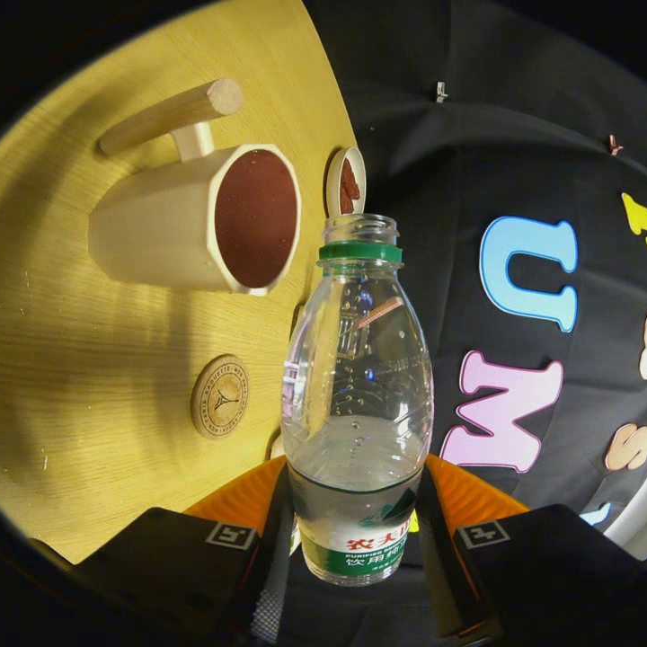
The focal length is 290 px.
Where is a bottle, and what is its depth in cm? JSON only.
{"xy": [356, 376], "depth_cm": 9.3}
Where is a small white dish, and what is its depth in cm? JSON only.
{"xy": [348, 154], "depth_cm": 45.8}
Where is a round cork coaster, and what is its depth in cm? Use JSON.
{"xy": [220, 394], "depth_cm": 26.1}
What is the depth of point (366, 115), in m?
0.68
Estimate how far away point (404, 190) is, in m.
0.70
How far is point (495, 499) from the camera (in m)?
0.09
